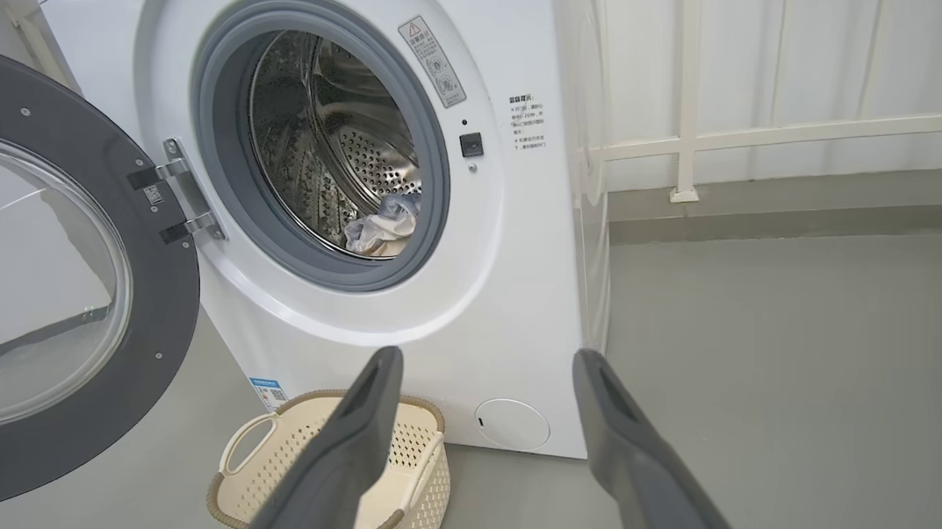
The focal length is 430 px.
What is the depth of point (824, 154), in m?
1.044
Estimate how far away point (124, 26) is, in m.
0.432
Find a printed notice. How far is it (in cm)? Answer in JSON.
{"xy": [528, 109], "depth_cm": 36.6}
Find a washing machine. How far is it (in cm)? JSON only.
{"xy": [317, 107], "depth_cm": 74.0}
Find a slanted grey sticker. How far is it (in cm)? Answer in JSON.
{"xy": [418, 37], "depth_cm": 37.6}
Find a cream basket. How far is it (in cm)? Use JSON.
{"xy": [402, 506], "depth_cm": 42.6}
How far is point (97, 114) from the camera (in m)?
0.447
